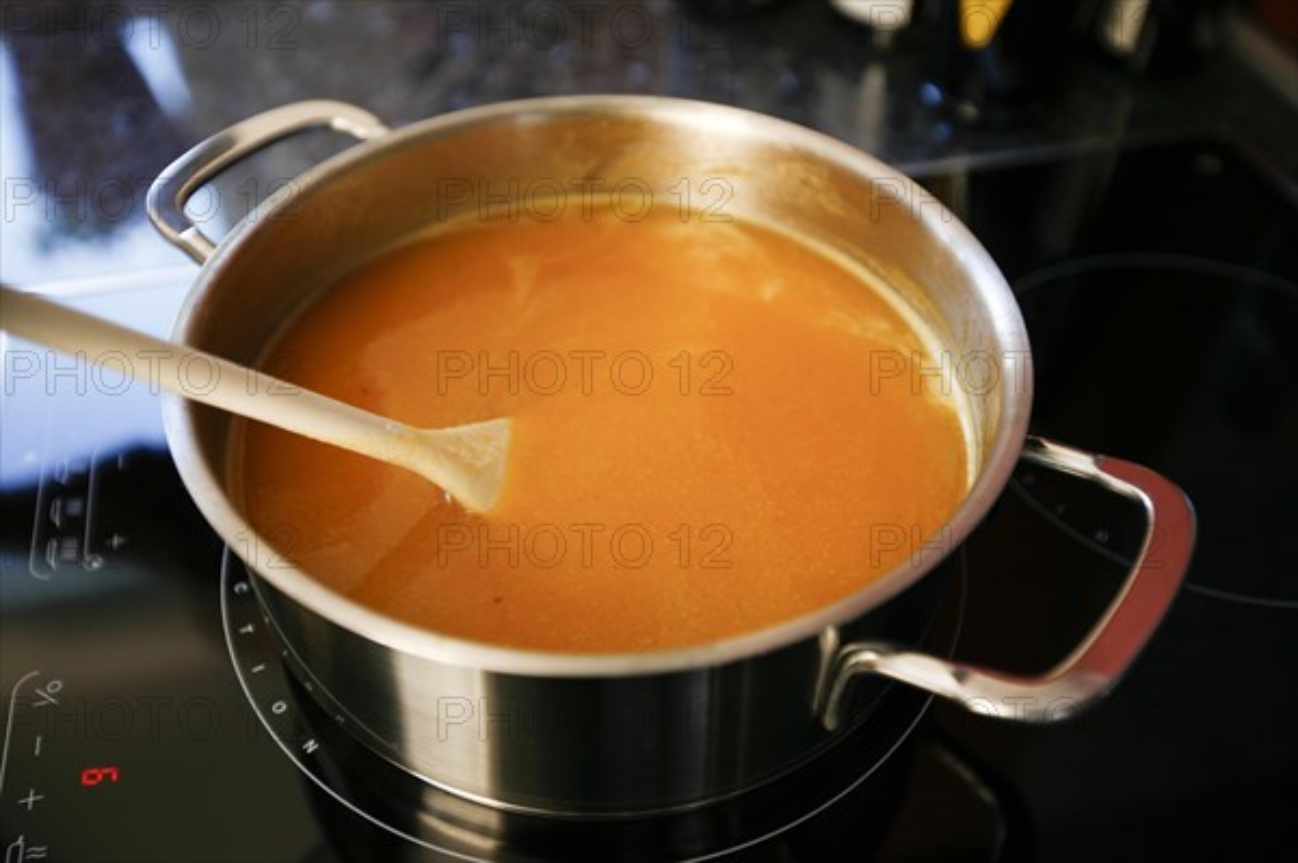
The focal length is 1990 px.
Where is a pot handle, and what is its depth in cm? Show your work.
Position in the image: (1091, 649)
Opposite edges: (827, 727), (1190, 520)
Size in the image = √((1190 - 827)² + (727 - 520)²) = 418 px
True size ≈ 11.1 cm
Distance = focal length × true size / size in the image = 1990 × 11.1 / 418 = 52.8 cm
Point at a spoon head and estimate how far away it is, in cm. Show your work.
Position in the image: (470, 461)
Opposite edges: (461, 427), (483, 511)
Size in the image = √((483 - 461)² + (511 - 427)²) = 87 px
True size ≈ 2.7 cm
Distance = focal length × true size / size in the image = 1990 × 2.7 / 87 = 61.8 cm
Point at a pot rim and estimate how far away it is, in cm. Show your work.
Position in the image: (643, 658)
Opposite edges: (176, 463), (1026, 353)
Size in the image = √((1026 - 176)² + (463 - 353)²) = 857 px
True size ≈ 22.7 cm
Distance = focal length × true size / size in the image = 1990 × 22.7 / 857 = 52.7 cm
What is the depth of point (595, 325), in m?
0.711
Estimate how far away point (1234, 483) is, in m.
0.678
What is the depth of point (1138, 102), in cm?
84.5
